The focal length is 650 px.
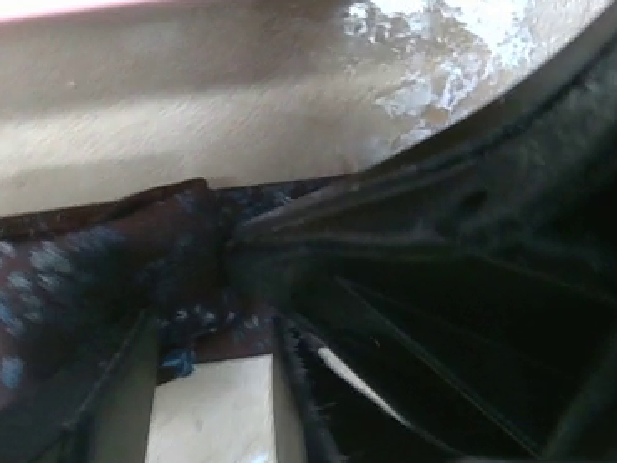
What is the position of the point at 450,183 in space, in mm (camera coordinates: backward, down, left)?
(-99, -7, -21)

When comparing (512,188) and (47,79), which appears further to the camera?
(47,79)

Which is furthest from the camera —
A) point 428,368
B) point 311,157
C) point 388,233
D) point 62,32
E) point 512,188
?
point 311,157

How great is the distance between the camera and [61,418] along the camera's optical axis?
0.280 feet

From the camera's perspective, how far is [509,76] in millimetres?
193

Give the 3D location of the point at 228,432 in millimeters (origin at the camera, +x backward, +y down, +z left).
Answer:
(-184, 57, 23)

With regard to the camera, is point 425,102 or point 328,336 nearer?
point 328,336

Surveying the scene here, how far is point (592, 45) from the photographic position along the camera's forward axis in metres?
0.087

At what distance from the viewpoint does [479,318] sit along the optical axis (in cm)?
11.2

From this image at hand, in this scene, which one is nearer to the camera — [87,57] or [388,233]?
[388,233]

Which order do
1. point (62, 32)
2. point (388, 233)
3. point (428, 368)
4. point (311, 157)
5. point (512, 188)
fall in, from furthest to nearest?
point (311, 157)
point (62, 32)
point (428, 368)
point (388, 233)
point (512, 188)

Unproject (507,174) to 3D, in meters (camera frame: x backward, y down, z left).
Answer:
(-0.084, -0.007, -0.025)

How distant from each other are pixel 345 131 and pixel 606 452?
0.367ft

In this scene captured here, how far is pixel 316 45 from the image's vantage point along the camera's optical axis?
173mm

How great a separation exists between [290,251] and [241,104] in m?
0.056

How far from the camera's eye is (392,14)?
178mm

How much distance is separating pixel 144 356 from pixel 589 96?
0.277 feet

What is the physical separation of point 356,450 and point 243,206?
0.311 feet

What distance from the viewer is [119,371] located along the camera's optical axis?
0.341 feet

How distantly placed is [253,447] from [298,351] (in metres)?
0.043

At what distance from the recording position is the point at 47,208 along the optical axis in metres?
0.159

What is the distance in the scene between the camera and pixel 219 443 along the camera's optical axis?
0.604ft

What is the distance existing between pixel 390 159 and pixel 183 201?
0.159ft
